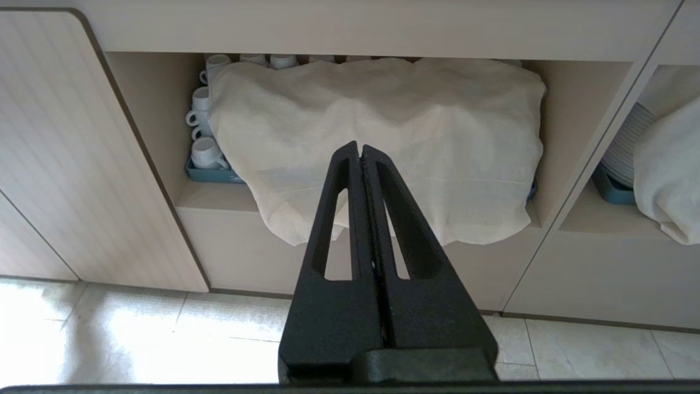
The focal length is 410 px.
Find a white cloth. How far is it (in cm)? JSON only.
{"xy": [444, 111], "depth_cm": 78.9}
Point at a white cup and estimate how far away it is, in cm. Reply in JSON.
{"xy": [207, 153], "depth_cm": 93.3}
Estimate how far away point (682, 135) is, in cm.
73.7
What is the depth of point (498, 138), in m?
0.81
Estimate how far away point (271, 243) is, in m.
0.97
